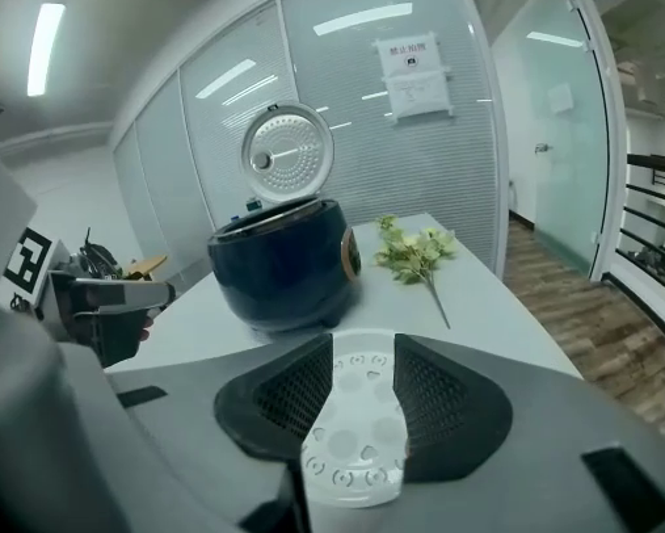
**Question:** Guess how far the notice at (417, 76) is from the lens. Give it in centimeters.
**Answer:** Maybe 66.2 cm.

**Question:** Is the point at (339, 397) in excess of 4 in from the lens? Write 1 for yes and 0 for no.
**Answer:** 1

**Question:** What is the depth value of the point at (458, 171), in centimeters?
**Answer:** About 85.8 cm from the camera.

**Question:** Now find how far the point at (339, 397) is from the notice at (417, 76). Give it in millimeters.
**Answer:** I'd say 1261 mm.

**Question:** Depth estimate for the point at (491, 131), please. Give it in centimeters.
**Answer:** I'd estimate 68.5 cm.

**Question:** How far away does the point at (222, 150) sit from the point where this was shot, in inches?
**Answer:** It's roughly 48.8 in from the lens.

